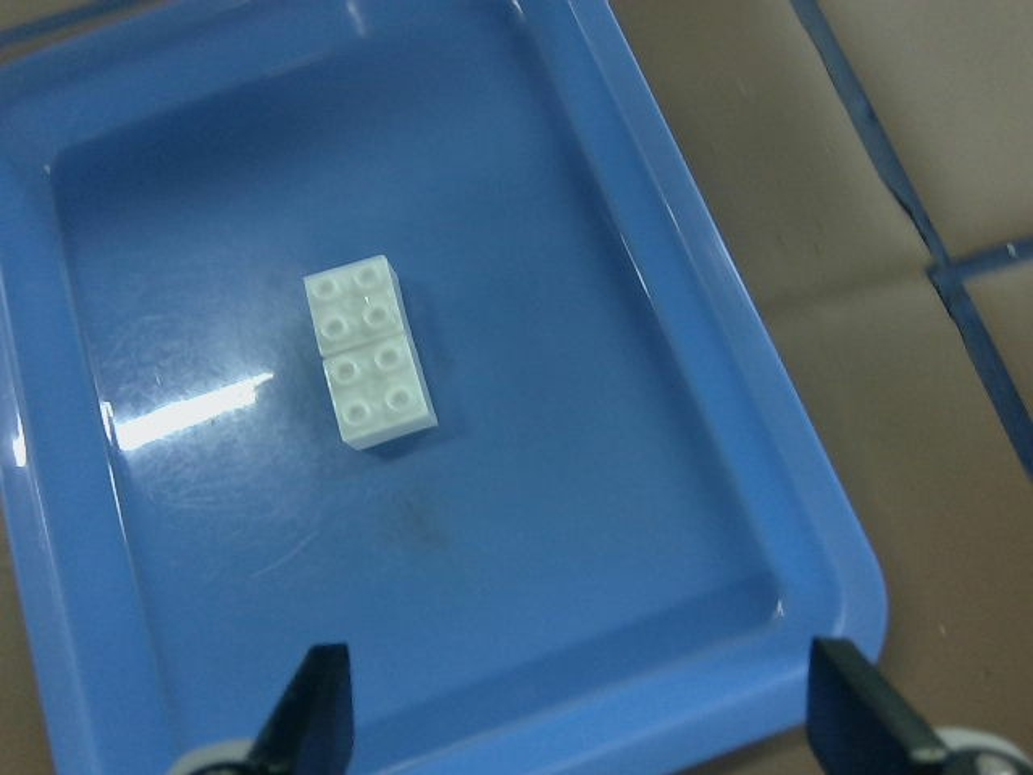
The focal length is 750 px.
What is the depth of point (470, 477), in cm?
27.5
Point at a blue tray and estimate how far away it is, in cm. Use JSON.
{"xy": [583, 577], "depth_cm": 26.3}
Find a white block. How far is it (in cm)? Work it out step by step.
Pixel: (363, 338)
Opposite edges: (343, 267), (391, 438)
Size in pixels = √((391 - 343)² + (438 - 267)²) = 178 px
Physical size ≈ 6.6 cm
Distance from the camera = focal length · physical size / size in pixels = 750 · 6.6 / 178 = 27.8 cm
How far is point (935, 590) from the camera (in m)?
0.25
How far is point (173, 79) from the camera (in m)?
0.32
